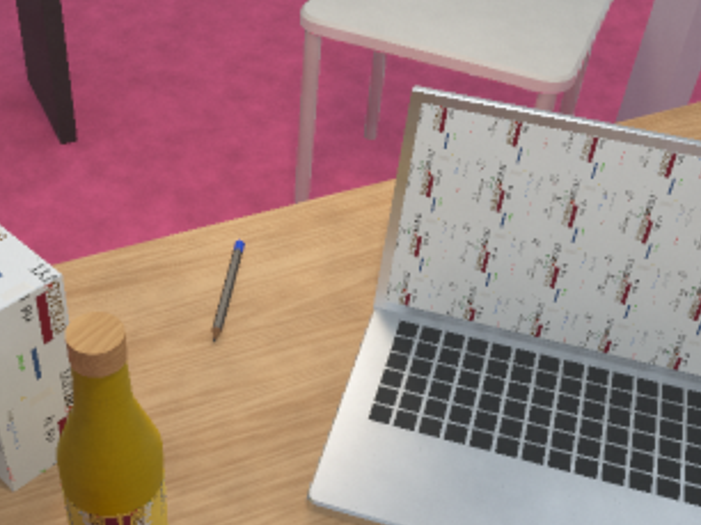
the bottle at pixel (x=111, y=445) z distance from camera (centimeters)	52.8
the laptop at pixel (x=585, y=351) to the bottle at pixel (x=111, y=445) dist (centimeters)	43.3
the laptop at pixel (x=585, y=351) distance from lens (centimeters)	82.7
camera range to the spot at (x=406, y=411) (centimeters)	76.8
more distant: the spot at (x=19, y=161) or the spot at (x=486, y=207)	spot at (x=19, y=161)
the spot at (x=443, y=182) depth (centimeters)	78.3
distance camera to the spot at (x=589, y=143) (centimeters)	74.4
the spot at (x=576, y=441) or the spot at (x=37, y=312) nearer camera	spot at (x=37, y=312)
